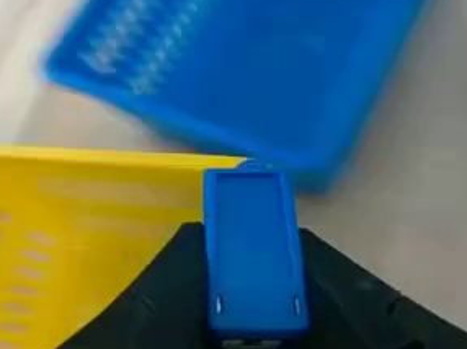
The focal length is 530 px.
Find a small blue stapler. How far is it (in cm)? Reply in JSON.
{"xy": [253, 251], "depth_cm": 8.8}
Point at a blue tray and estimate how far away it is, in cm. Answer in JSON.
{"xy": [276, 7], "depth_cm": 23.8}
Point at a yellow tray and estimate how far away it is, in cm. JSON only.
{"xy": [48, 251], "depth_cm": 20.5}
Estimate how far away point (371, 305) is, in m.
0.07
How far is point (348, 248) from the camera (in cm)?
18.3
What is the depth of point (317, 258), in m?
0.09
